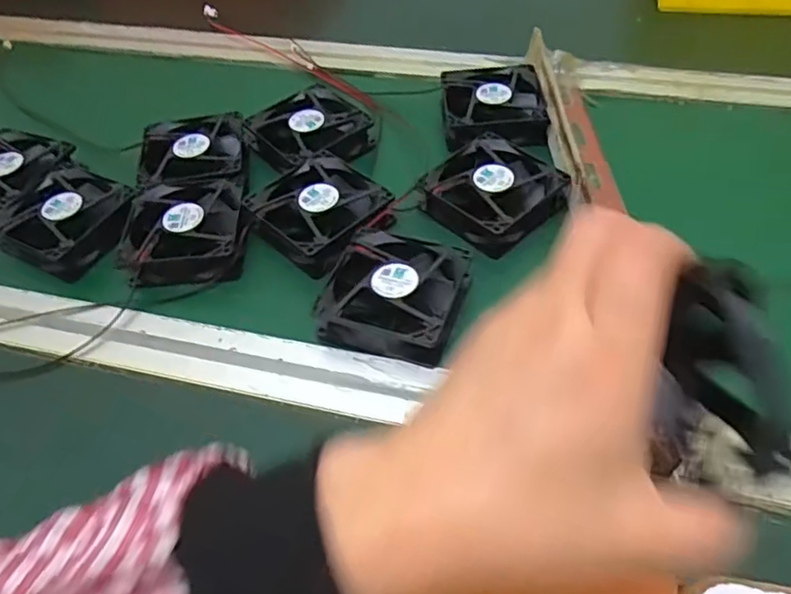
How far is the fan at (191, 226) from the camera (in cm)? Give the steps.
Edge pixels: (121, 238), (246, 237)
Actual size ≈ 9.1 cm
Size in the image = √((246 - 121)² + (238 - 237)²) = 125 px
Focal length ≈ 620 px
Depth = focal length · actual size / size in the image = 620 · 9.1 / 125 = 45.1 cm
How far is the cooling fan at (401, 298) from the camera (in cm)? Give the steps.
Edge pixels: (326, 283), (458, 312)
Actual size ≈ 8.5 cm
Size in the image = √((458 - 326)² + (312 - 283)²) = 135 px
Depth = focal length · actual size / size in the image = 620 · 8.5 / 135 = 39.0 cm
